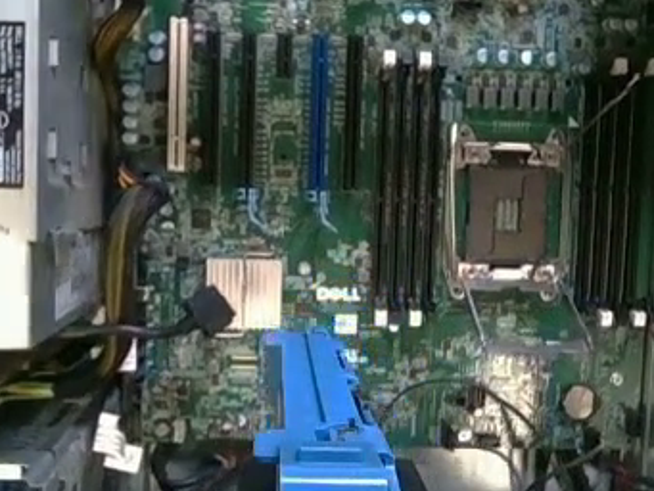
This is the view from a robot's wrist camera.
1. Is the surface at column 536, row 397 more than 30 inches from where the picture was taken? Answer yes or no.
no
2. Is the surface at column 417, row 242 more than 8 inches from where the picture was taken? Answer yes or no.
yes
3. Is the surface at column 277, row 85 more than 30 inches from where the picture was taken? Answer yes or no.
no
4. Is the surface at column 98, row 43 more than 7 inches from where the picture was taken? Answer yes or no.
yes
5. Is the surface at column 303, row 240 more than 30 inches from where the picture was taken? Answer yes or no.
no
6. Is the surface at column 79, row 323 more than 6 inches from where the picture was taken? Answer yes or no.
yes
